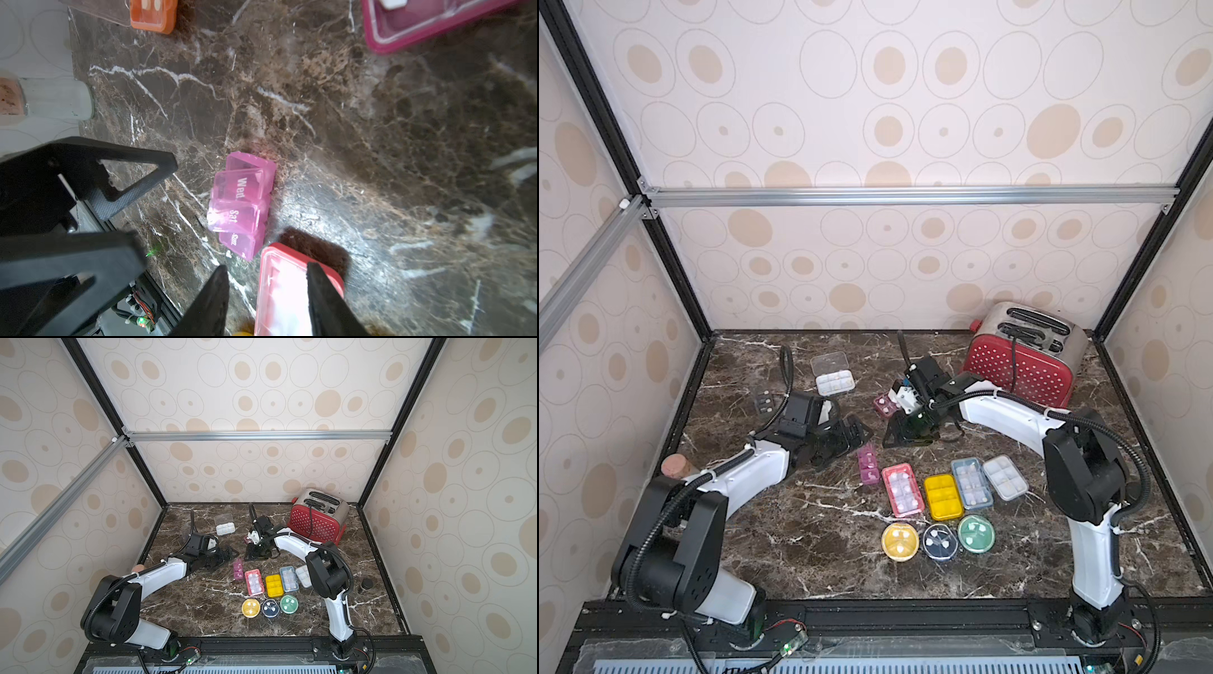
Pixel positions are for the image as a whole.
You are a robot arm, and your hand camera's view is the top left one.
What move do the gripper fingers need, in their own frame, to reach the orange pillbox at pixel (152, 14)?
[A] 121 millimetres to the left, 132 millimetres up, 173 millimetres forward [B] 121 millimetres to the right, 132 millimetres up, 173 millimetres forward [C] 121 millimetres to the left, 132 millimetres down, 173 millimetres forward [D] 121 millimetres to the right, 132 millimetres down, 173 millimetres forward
[A] 121 millimetres to the left, 132 millimetres up, 173 millimetres forward
